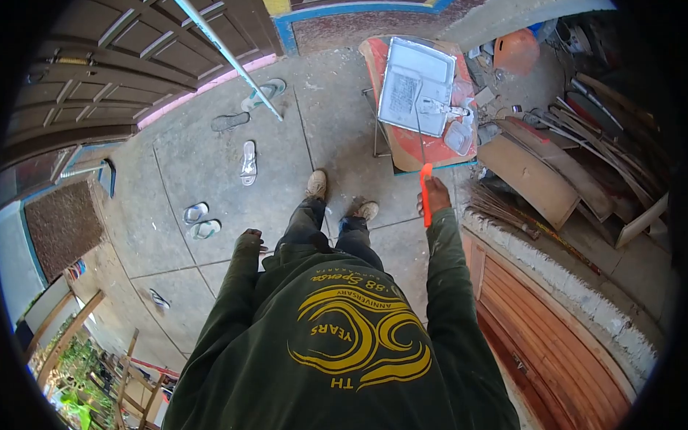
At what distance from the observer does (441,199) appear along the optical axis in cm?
46.0

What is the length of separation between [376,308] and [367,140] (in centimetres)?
102.7

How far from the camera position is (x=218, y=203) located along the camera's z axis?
1.197m

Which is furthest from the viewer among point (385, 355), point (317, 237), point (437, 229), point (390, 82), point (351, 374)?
point (390, 82)

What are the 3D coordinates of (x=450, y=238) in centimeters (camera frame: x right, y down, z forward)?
(21.8, 4.7, 42.2)

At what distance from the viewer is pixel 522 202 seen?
1.022 meters

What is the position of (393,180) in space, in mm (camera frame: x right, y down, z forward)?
(283, -200, 1273)

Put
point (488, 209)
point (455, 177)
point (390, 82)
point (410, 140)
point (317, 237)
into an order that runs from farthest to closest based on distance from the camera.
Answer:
point (455, 177), point (488, 209), point (410, 140), point (390, 82), point (317, 237)

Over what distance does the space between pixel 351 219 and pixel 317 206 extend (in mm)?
204

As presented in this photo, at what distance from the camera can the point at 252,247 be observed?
54.5 centimetres

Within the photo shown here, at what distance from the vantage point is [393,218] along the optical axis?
4.388ft

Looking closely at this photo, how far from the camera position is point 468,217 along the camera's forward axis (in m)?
1.266

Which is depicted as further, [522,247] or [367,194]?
[367,194]

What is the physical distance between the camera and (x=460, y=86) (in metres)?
0.692

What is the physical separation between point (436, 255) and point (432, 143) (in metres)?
0.531

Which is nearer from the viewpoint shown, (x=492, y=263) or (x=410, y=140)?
(x=410, y=140)

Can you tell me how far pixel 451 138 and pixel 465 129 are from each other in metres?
0.086

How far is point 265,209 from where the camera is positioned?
1.247 metres

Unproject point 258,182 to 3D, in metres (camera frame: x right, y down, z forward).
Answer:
(-0.485, -0.188, 1.209)

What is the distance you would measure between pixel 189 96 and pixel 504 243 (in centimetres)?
197.1

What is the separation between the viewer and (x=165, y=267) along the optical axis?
1258 millimetres

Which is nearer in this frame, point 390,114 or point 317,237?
point 317,237

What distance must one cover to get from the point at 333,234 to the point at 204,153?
918mm
